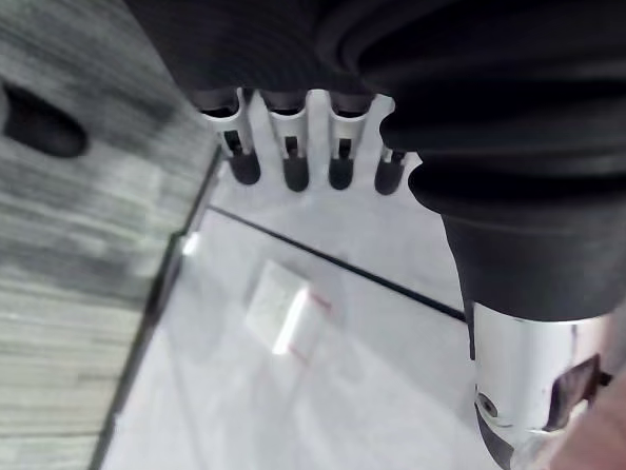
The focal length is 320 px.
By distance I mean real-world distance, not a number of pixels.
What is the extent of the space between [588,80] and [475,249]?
0.034 metres

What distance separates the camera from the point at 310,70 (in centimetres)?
8.5

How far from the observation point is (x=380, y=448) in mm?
206

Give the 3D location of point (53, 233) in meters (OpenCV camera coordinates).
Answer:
(-0.439, -0.002, 0.547)

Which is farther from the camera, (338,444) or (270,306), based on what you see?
(270,306)

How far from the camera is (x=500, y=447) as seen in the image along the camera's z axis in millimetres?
89

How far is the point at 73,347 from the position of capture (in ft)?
1.976

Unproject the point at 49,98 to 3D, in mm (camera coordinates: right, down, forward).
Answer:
(-408, -210, 507)

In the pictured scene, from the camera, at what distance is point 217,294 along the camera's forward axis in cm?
44.5

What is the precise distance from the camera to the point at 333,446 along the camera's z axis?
0.767 ft

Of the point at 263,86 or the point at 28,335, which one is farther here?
the point at 28,335

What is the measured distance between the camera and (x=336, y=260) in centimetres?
29.8

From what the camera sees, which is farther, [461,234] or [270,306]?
[270,306]

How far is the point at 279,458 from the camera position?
26.7cm

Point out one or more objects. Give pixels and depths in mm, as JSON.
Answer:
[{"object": "small white slip", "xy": [286, 320], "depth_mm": 321}]

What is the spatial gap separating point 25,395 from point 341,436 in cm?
66.6

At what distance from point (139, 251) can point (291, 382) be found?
1.573 ft

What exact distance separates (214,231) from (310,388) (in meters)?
0.332
